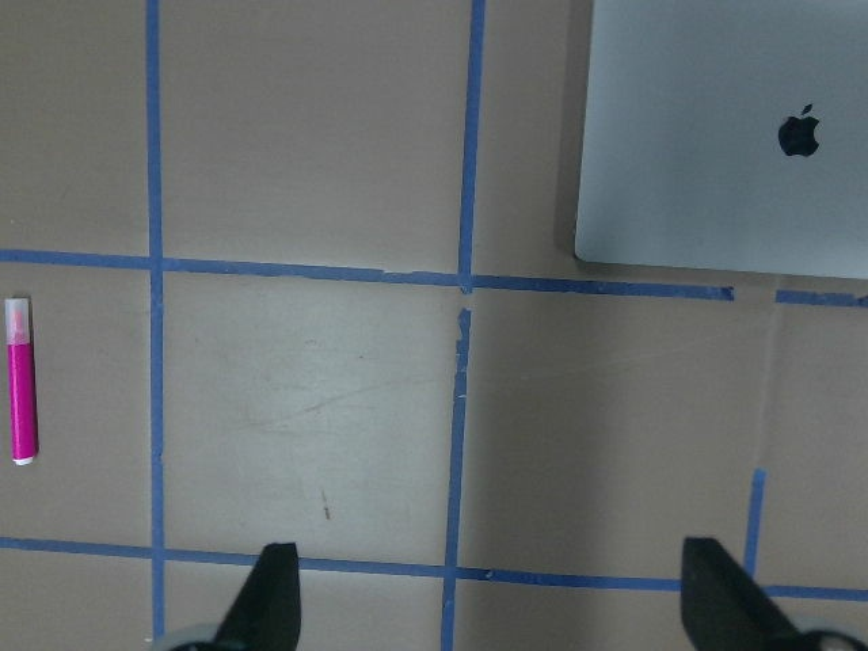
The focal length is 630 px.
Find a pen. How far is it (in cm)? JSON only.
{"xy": [19, 346], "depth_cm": 49.1}
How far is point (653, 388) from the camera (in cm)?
49.1
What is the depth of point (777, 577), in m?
0.509
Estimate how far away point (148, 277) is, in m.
0.487
